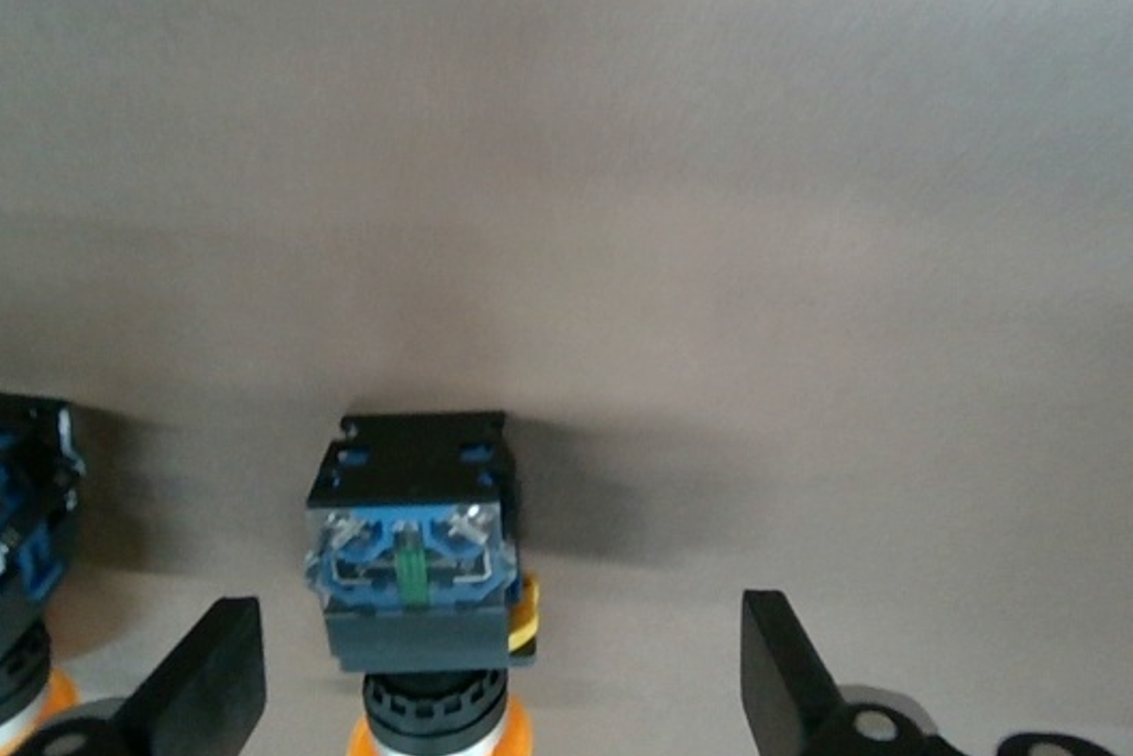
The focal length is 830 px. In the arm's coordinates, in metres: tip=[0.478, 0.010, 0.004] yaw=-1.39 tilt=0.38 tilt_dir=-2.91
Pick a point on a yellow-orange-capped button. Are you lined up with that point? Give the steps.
Yellow-orange-capped button: at (417, 568)
Going straight down, the gripper lands at: (506, 613)
Error right in the picture: about -0.014 m
Error up in the picture: about 0.024 m
Picture right, in the arm's axes = (cos(yaw), sin(yaw)) = (cos(-1.39), sin(-1.39)) = (0.180, -0.984)
Picture up, in the arm's axes = (-sin(yaw), cos(yaw)) = (0.984, 0.180)
Move = error right * picture right + error up * picture up = -0.014 * (0.180, -0.984) + 0.024 * (0.984, 0.180) = (0.021, 0.018) m
Target = tip + move = (0.478, 0.010) + (0.021, 0.018) = (0.499, 0.028) m
Length of the move = sqrt(0.021^2 + 0.018^2) = 0.028 m
Lined up (within 0.02 m)? 0.028 >= 0.02, so no
